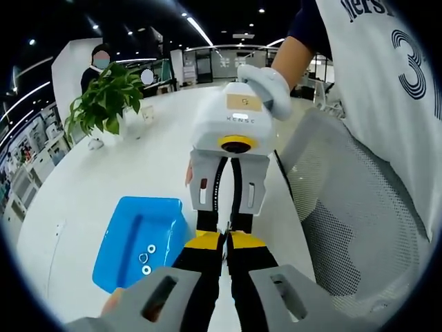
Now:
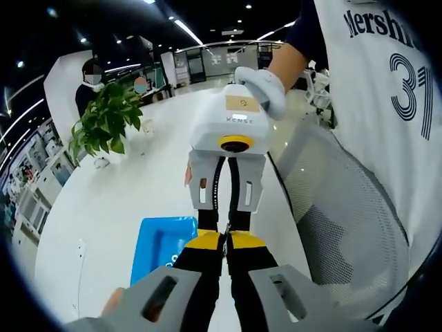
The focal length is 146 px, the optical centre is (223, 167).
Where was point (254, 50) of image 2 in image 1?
[263, 56]
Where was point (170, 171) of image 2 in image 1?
[163, 155]
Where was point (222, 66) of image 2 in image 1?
[229, 69]
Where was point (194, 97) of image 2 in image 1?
[198, 92]
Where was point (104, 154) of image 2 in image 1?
[99, 134]
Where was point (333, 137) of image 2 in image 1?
[343, 125]
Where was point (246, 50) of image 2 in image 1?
[255, 56]
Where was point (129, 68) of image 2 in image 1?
[137, 62]
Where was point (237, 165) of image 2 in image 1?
moved
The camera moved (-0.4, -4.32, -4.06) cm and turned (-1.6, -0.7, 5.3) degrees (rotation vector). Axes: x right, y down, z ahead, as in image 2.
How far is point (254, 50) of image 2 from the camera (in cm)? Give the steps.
Match in image 1: (263, 56)
Lens distortion: too large to triangulate
Depth by eye ≈ 430.7 cm
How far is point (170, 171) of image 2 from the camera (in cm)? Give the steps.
Match in image 1: (163, 155)
Lens distortion: small
Corrected for the turn = (163, 155) rotated by (1.6, 0.7, -5.3) degrees = (164, 156)
Disparity in y = 156 - 171 = -15 px
Pixels from centre = 156 - 167 = -11 px
Depth = (focal length × move down - pixels from centre × move ahead) / disparity = (146 × (-4.32) - (-11) × (-4.06)) / (-15) = (-630.72 - 44.66) / (-15) = -675.38 / (-15) = 45.0 cm
